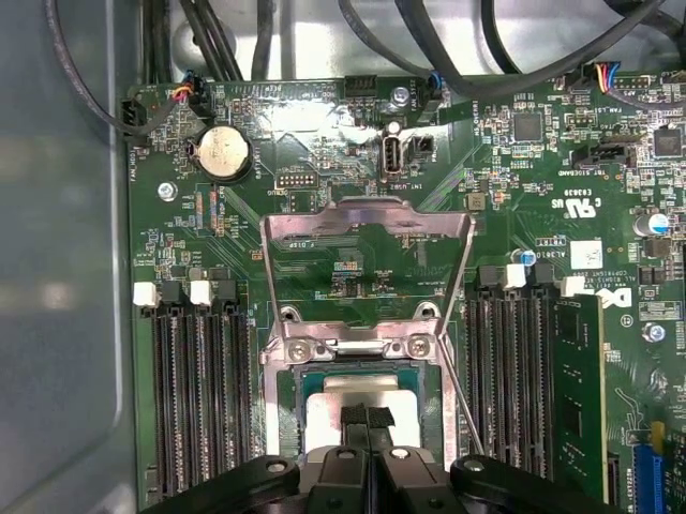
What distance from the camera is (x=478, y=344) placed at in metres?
0.17

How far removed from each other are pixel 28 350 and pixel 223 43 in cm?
14.1

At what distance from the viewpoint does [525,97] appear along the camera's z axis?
0.17 m

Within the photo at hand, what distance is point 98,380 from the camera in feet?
0.49

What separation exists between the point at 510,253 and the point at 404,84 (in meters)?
0.08

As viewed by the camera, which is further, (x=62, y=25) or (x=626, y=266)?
(x=626, y=266)

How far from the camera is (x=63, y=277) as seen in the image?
133mm

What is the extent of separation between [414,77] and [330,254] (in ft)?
0.26

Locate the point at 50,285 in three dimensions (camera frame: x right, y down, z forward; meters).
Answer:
(-0.088, 0.007, 0.127)

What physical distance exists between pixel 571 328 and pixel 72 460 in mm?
175

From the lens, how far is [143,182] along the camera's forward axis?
17.1 centimetres

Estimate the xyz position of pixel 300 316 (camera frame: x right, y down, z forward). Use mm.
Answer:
(-17, 22, 171)

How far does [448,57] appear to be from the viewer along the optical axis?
14.0 cm

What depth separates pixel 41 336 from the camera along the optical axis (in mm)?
122

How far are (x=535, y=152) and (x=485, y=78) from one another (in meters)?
0.04

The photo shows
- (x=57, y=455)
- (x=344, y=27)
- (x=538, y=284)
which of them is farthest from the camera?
(x=344, y=27)

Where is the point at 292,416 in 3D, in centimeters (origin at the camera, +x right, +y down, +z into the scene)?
(-2.0, 6.1, 16.9)

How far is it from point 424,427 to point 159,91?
0.17m

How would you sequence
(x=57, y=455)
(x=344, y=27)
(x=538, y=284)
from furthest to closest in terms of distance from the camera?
(x=344, y=27)
(x=538, y=284)
(x=57, y=455)

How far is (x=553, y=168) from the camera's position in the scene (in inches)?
6.81

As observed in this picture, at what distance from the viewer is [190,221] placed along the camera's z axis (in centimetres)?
17.1

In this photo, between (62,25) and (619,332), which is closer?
(62,25)
